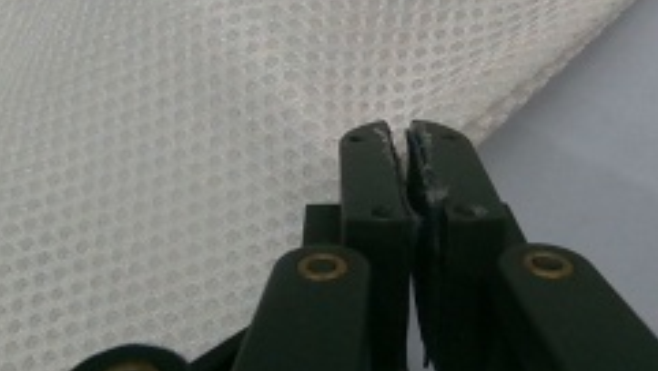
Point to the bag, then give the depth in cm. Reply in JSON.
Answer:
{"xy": [129, 102], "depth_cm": 12.8}

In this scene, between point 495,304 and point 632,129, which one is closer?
point 495,304

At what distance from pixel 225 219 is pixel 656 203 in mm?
86

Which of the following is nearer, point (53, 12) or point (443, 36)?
point (443, 36)

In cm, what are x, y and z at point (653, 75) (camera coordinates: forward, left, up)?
(12.6, -7.2, 2.5)

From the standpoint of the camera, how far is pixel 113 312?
10.8 centimetres

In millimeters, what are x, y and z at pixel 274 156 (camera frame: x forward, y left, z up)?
(111, 10, 5)

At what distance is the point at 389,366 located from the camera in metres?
0.077

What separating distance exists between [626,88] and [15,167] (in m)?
0.135

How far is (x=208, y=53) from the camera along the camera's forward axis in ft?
0.407

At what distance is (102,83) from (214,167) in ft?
0.128

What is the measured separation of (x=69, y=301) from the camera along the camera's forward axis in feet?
0.363

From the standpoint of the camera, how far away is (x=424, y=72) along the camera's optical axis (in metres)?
0.117

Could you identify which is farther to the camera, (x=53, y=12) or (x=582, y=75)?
(x=53, y=12)

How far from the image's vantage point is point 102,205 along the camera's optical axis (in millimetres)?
119

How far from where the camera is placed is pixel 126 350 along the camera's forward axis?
0.062 metres

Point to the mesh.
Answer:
(399,129)

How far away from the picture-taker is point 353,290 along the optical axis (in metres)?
0.066

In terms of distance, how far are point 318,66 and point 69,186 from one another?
2.19 inches
